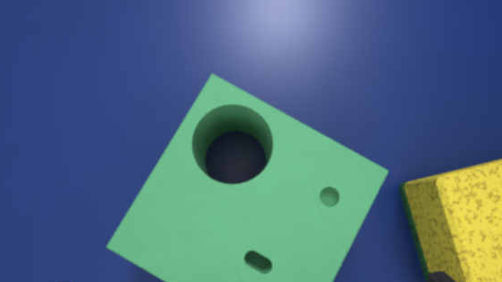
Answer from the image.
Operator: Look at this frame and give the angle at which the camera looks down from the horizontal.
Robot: 79°
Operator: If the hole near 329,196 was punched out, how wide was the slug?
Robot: 0.8 centimeters
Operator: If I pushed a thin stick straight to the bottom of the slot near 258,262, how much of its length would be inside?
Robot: 0.9 centimeters
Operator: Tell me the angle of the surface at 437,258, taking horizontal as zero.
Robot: 90°
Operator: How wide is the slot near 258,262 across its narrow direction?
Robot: 0.6 centimeters
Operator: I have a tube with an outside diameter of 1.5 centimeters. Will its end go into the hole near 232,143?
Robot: yes
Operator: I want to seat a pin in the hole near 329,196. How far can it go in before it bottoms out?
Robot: 0.4 centimeters
